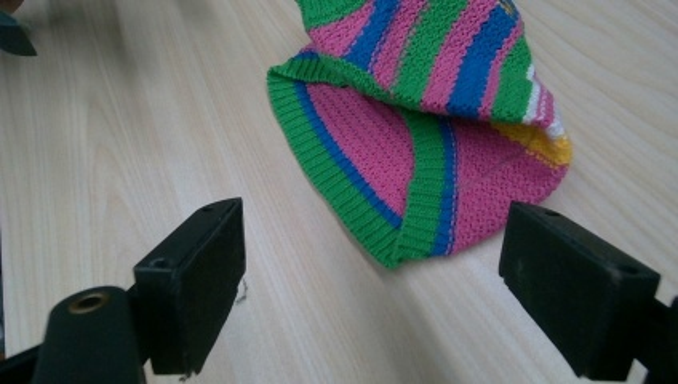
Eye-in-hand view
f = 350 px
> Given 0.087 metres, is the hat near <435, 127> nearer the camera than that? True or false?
false
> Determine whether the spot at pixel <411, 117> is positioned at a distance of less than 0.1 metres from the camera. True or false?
false
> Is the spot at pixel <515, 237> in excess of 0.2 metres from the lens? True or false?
false
